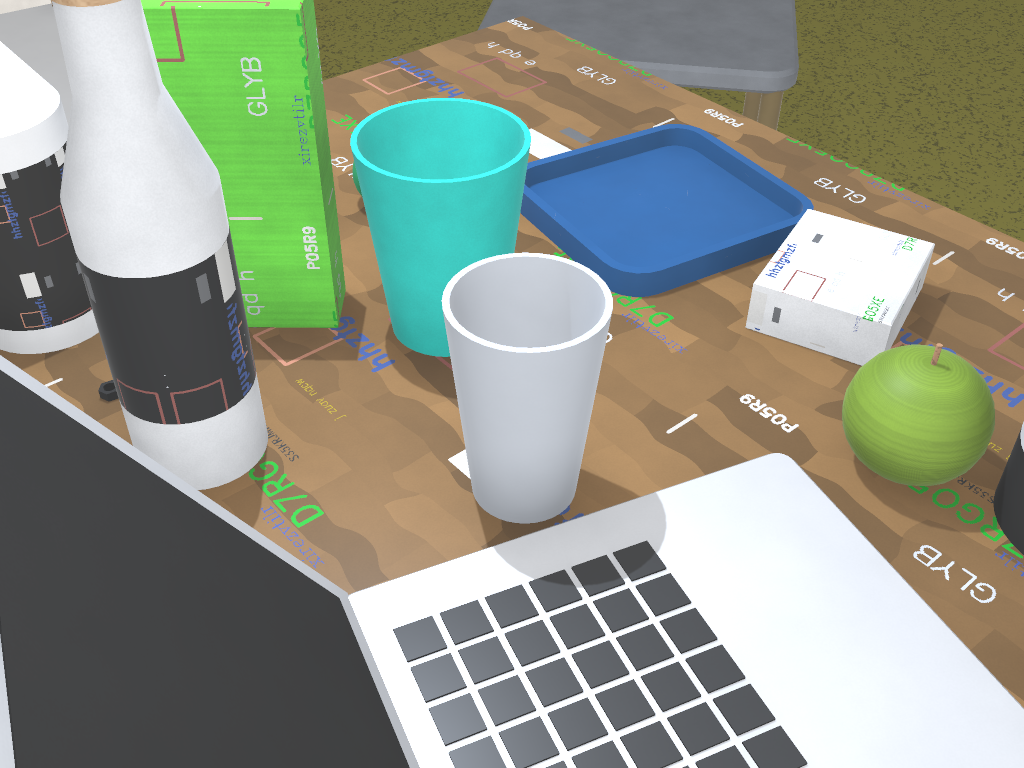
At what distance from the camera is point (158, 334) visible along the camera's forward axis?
435 millimetres

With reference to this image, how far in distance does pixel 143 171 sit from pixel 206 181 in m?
0.027

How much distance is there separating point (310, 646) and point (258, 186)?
254 mm

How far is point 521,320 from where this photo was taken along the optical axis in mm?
469

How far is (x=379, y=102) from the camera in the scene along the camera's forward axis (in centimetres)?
79.2

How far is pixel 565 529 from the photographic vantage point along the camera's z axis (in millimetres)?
458

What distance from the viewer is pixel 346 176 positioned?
0.709 metres

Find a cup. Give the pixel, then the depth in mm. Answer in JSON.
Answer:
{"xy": [526, 387], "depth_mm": 416}

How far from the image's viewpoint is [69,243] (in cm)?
54.3

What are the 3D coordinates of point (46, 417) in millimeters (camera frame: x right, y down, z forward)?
(-131, 9, 307)

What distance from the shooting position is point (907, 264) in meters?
0.580

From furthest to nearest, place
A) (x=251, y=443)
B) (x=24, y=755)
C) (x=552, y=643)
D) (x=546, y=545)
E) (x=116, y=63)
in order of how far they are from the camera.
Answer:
(x=251, y=443), (x=546, y=545), (x=552, y=643), (x=116, y=63), (x=24, y=755)

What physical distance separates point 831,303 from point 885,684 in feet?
0.706

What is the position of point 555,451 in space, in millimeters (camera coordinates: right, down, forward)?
(18, 28, 447)

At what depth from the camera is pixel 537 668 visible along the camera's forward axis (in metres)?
0.404

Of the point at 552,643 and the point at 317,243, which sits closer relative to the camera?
the point at 552,643

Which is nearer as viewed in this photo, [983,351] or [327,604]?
[327,604]

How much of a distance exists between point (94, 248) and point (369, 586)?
0.560ft
